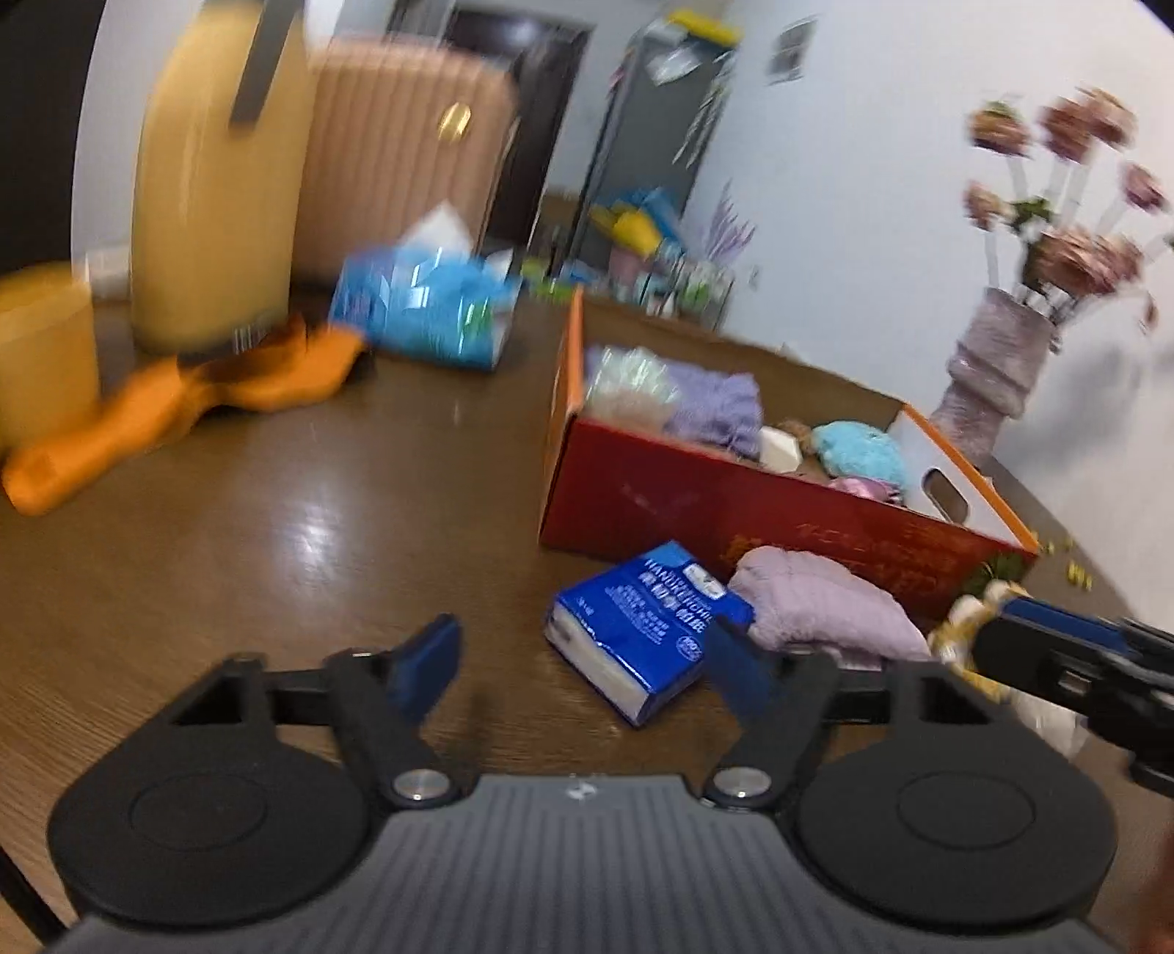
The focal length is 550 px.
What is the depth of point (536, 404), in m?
0.368
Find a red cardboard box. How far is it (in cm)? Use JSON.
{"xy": [621, 492], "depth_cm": 23.0}
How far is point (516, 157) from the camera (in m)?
3.830
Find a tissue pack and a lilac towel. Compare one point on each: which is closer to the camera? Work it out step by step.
Tissue pack: at (629, 627), depth ≈ 18.9 cm
Lilac towel: at (719, 409), depth ≈ 37.4 cm
Compare the depths: 18.9 < 37.4
Answer: tissue pack
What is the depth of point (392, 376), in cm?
34.4
